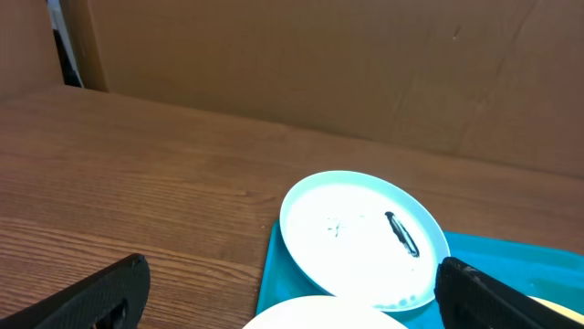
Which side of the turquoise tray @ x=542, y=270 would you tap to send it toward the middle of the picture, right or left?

right

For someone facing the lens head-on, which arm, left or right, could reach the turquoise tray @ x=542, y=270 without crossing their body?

left

